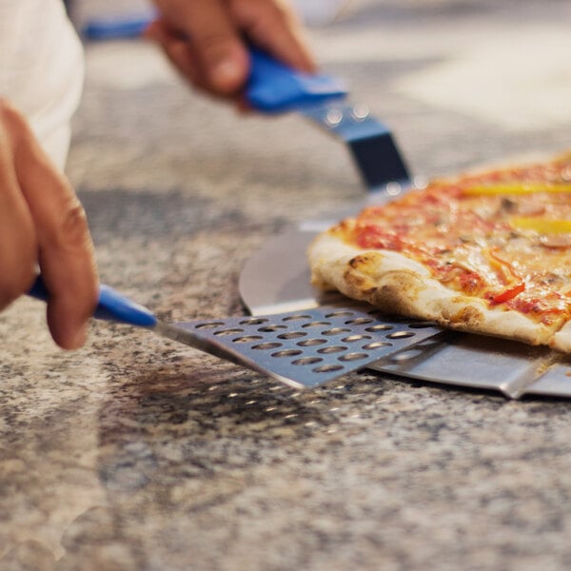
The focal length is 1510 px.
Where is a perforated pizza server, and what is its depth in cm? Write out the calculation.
Position in the image: (277, 336)
Edges: (31, 293), (437, 333)
Apparent span = √((437 - 31)² + (333 - 293)²) = 408 px
Real span ≈ 20.1 cm
Distance from the camera = focal length × real span / apparent span = 1510 × 20.1 / 408 = 74.4 cm
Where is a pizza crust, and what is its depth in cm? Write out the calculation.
Position in the image: (415, 291)
Edges: (308, 253), (569, 348)
Apparent span = √((569 - 308)² + (348 - 253)²) = 278 px
Real span ≈ 14.7 cm
Distance from the camera = focal length × real span / apparent span = 1510 × 14.7 / 278 = 79.8 cm
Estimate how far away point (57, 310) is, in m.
0.709
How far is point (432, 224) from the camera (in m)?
0.918
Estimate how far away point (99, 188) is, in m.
1.180
